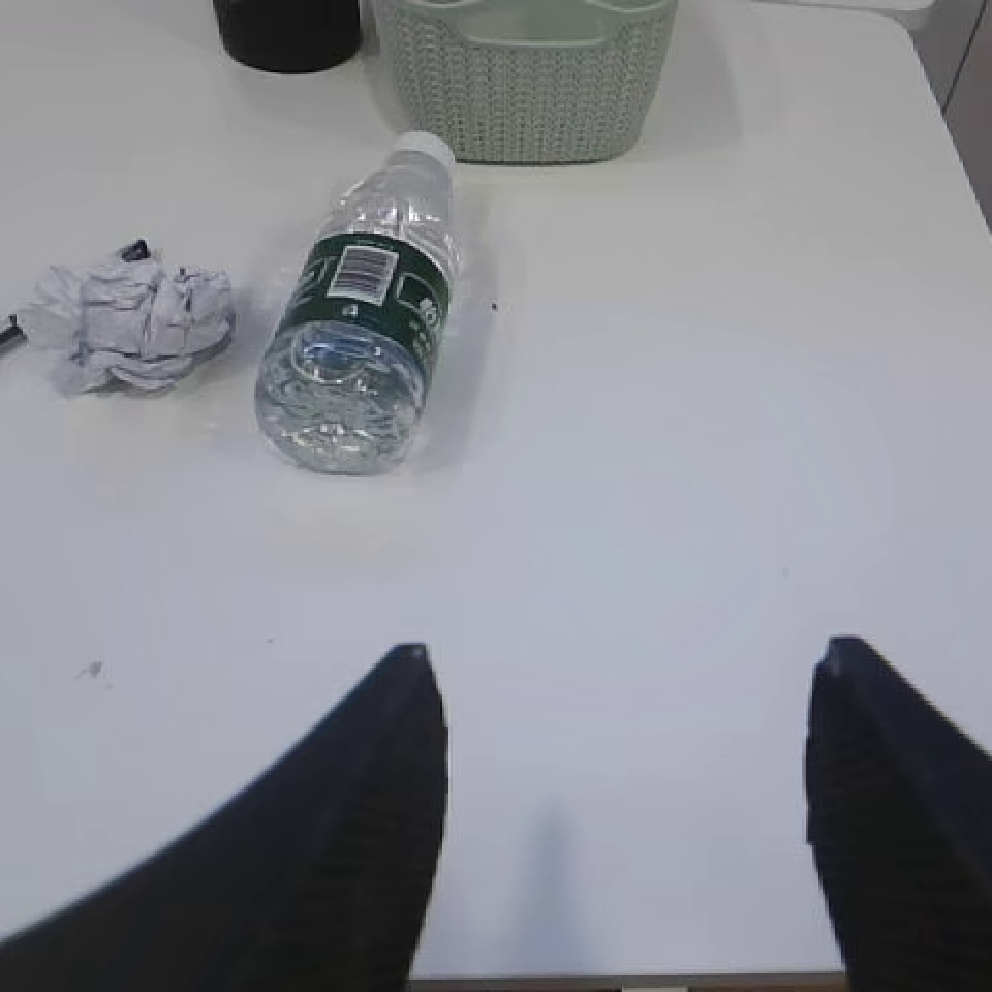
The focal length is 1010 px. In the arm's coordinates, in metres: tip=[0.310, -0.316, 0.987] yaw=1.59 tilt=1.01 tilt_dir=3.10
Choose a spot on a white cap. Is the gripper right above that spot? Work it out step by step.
White cap: at (424, 143)
Going straight down, the gripper lands at: (537, 948)
Gap right in the image: about -0.063 m
Gap up in the image: about 0.340 m
Image right, in the arm's axes = (cos(yaw), sin(yaw)) = (cos(1.59), sin(1.59)) = (-0.019, 1.000)
Image up, in the arm's axes = (-sin(yaw), cos(yaw)) = (-1.000, -0.019)
Move = gap right * image right + gap up * image up = -0.063 * (-0.019, 1.000) + 0.340 * (-1.000, -0.019) = (-0.339, -0.069) m
Target = tip + move = (0.310, -0.316) + (-0.339, -0.069) = (-0.029, -0.385) m
Length of the move = sqrt((-0.339)^2 + (-0.069)^2) = 0.346 m
Lined up (within 0.02 m)? 0.346 >= 0.02, so no
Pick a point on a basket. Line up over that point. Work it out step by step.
Basket: at (519, 81)
Going straight down, the gripper lands at: (537, 948)
Gap right in the image: about -0.022 m
Gap up in the image: about 0.379 m
Image right, in the arm's axes = (cos(yaw), sin(yaw)) = (cos(1.59), sin(1.59)) = (-0.019, 1.000)
Image up, in the arm's axes = (-sin(yaw), cos(yaw)) = (-1.000, -0.019)
Move = gap right * image right + gap up * image up = -0.022 * (-0.019, 1.000) + 0.379 * (-1.000, -0.019) = (-0.379, -0.029) m
Target = tip + move = (0.310, -0.316) + (-0.379, -0.029) = (-0.069, -0.345) m
Length of the move = sqrt((-0.379)^2 + (-0.029)^2) = 0.380 m
Already lined up (within 0.02 m)? 0.380 >= 0.02, so no
